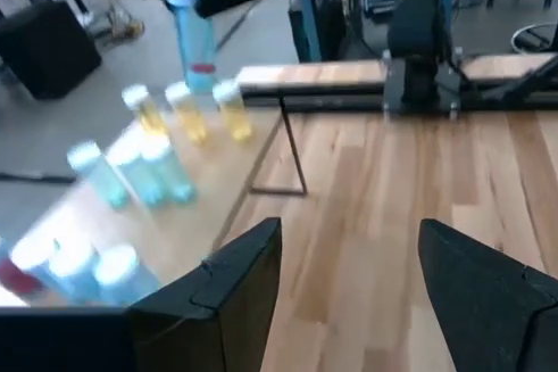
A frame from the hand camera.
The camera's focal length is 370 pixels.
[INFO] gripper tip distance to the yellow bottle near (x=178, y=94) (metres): 0.323
